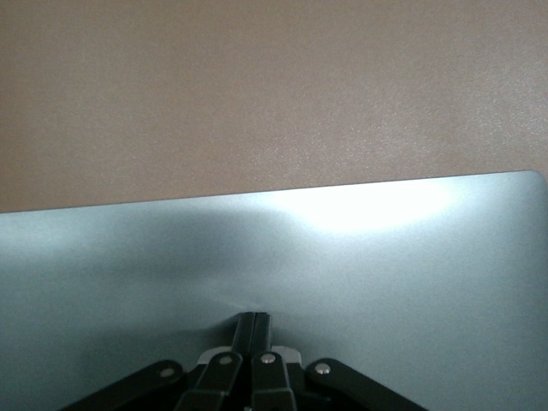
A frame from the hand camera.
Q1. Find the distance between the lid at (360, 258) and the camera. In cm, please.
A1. 16.4 centimetres

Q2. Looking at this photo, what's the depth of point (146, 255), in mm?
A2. 153 millimetres

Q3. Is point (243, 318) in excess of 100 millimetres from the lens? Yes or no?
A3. yes

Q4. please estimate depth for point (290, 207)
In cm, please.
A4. 16.0 centimetres

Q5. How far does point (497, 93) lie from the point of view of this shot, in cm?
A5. 17.3 centimetres

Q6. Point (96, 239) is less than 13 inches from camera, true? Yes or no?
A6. yes

